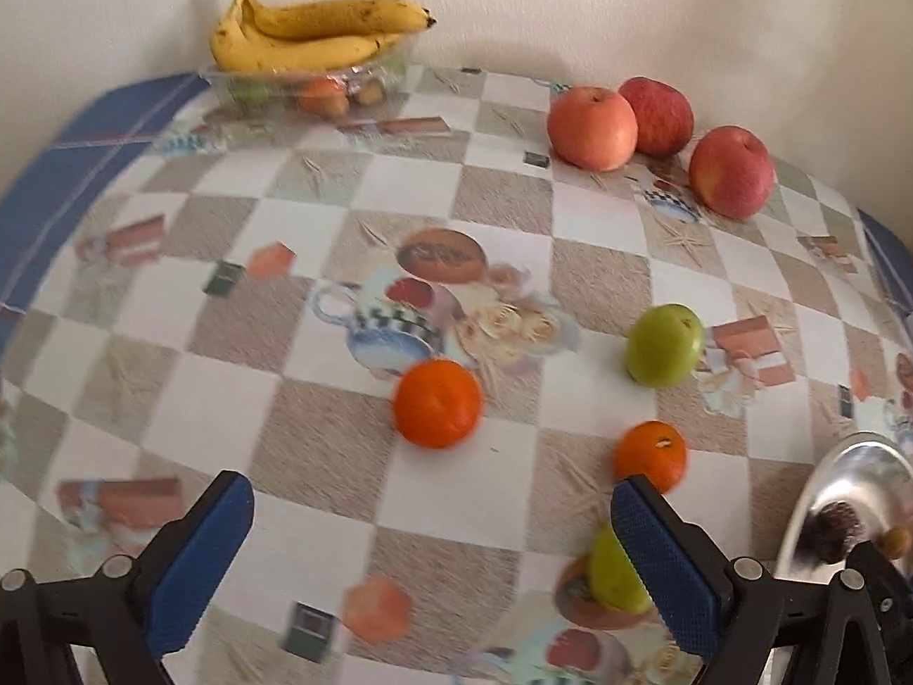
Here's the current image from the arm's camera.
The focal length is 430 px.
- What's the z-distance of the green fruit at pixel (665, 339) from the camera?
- Roughly 0.181 m
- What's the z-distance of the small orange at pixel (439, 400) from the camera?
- Roughly 0.178 m
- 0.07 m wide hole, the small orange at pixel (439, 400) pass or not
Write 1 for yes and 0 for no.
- 1
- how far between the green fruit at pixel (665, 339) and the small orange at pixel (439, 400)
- Roughly 0.110 m
